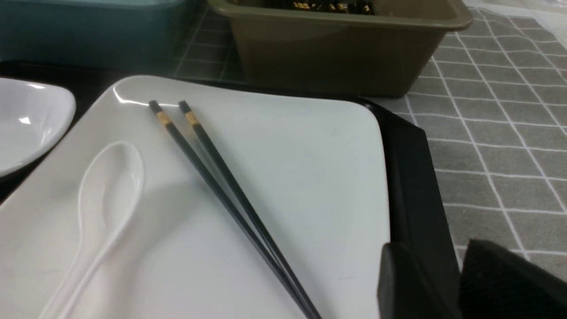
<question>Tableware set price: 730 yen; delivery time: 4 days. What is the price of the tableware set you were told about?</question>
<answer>The tableware set costs 730 yen.</answer>
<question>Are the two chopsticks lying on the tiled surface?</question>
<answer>No, they aren't.</answer>
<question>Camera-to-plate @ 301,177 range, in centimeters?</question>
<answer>31.4</answer>
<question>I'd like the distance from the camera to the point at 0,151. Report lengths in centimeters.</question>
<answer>31.3</answer>
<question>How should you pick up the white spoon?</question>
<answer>Grip it gently by its handle and lift it straight up so you don't knock anything nearby.</answer>
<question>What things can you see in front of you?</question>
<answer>I can see two dark chopsticks, a white spoon, a white tray-like surface, part of a white dish, a brown bin, a bluish bin and grey tiles.</answer>
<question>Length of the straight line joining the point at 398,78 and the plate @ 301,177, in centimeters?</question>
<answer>15.3</answer>
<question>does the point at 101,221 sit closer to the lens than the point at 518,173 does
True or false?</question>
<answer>True</answer>
